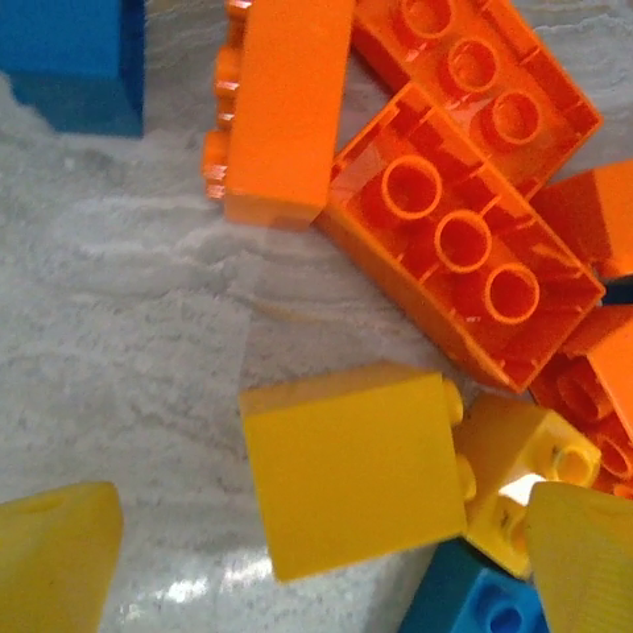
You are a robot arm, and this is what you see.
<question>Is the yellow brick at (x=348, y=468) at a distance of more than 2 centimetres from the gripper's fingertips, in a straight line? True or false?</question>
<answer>false</answer>
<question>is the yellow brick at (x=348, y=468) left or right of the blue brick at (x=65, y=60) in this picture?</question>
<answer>right</answer>
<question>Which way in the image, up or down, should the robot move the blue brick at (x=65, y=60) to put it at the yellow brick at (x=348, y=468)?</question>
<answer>down</answer>
